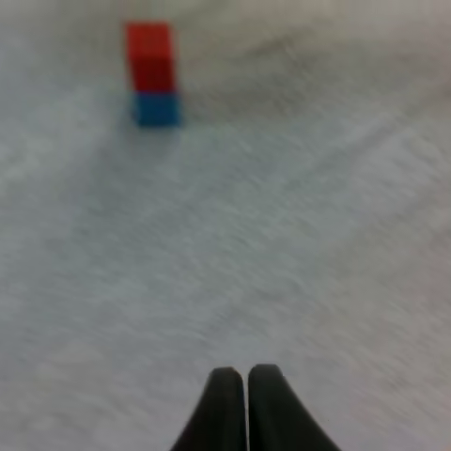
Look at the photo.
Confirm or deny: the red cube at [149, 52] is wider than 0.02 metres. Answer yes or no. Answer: Yes.
